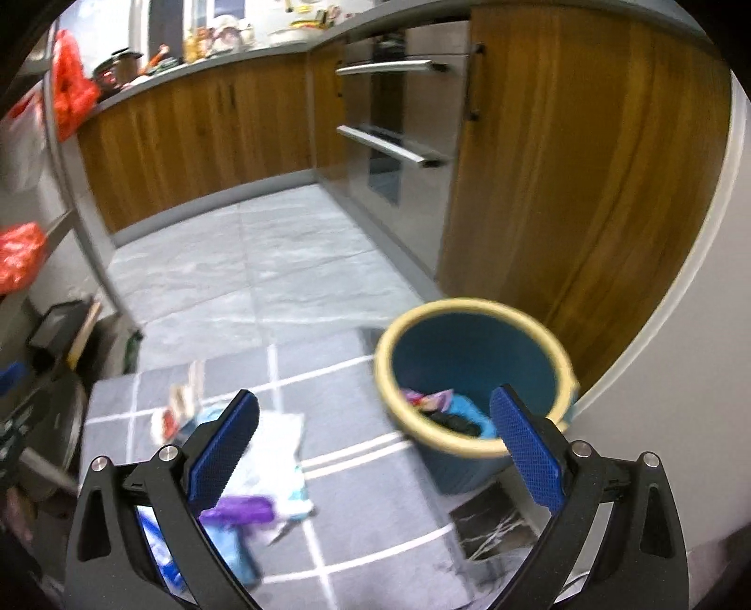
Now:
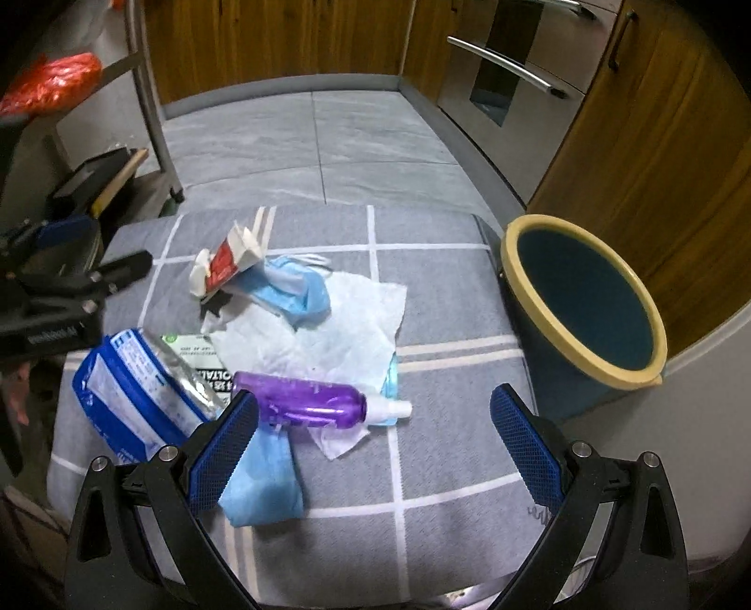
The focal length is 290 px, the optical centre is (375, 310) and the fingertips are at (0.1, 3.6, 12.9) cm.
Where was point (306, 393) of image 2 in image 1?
[235, 505]
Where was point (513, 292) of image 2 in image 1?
[383, 401]
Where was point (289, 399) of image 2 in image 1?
[226, 509]
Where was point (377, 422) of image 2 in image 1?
[292, 517]
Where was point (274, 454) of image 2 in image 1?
[226, 543]
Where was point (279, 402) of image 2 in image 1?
[223, 511]
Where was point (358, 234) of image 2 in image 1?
[264, 375]
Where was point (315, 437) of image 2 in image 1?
[254, 530]
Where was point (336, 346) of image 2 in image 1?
[255, 468]
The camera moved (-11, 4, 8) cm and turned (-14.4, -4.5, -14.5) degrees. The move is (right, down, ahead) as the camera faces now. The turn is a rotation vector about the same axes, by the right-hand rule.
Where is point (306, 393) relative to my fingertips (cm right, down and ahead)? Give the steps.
Match in image 1: (235, 505)
Lens distortion: too large to triangulate
Depth by eye: about 17.5 cm
Right of the camera: about -4.4 cm
Down from the camera: about 5.3 cm
From the fingertips = (right, down, depth) - fingertips = (-4.4, 5.3, 17.5) - (0.1, 3.6, 12.9) = (-4.5, 1.7, 4.6) cm
If I closed now, would that point be between the fingertips? no
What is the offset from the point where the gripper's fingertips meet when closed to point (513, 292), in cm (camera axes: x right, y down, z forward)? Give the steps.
Match in image 1: (383, 401)
Lens distortion: too large to triangulate
Depth by eye: about 25.1 cm
Right of the camera: about 13.0 cm
Down from the camera: about -1.7 cm
From the fingertips = (right, down, depth) - fingertips = (13.0, -1.7, 25.1) - (0.1, 3.6, 12.9) = (12.9, -5.3, 12.2) cm
If I closed now, would that point be between the fingertips? no
